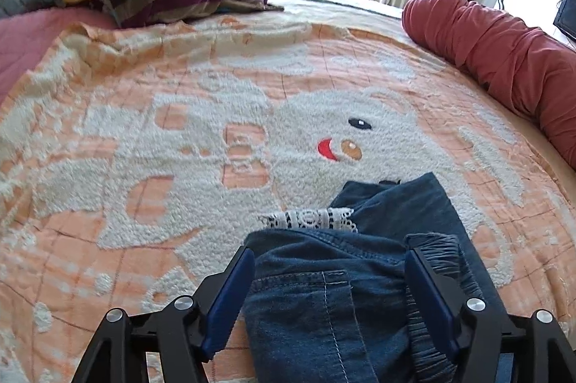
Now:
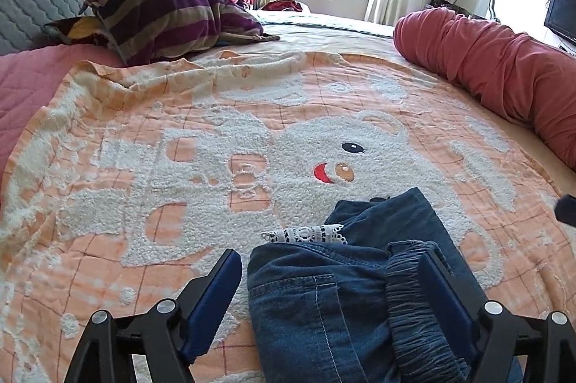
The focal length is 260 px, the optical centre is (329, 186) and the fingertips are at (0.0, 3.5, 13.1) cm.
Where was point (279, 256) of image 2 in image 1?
[280, 245]
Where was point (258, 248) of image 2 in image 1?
[255, 234]
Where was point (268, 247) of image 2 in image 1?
[267, 233]
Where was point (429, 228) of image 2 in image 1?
[444, 218]
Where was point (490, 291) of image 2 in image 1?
[501, 290]
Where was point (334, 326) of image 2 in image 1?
[346, 334]
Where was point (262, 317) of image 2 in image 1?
[258, 319]
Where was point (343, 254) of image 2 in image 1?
[355, 245]
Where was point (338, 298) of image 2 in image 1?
[352, 300]
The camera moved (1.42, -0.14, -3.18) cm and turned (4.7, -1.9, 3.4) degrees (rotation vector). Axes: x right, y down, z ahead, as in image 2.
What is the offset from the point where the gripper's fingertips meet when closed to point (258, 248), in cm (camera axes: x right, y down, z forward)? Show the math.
Match in image 1: (255, 234)
Lens distortion: too large to triangulate
Depth ~ 18.2 cm
Right of the camera ~ -5.2 cm
Down from the camera ~ 4.5 cm
Offset = (right, down, depth) - fingertips = (-5.2, 4.5, 18.2) - (0.0, 3.5, 13.1) = (-5.2, 1.0, 5.1) cm
Between the fingers? no
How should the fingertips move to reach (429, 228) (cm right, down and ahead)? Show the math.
Match in image 1: (444, 218)
Lens distortion: too large to triangulate
Depth ~ 24.4 cm
Right of the camera ~ 9.9 cm
Down from the camera ~ 4.2 cm
Offset = (right, down, depth) - fingertips = (9.9, 4.2, 24.4) - (0.0, 3.5, 13.1) = (9.9, 0.7, 11.3) cm
Between the fingers? no
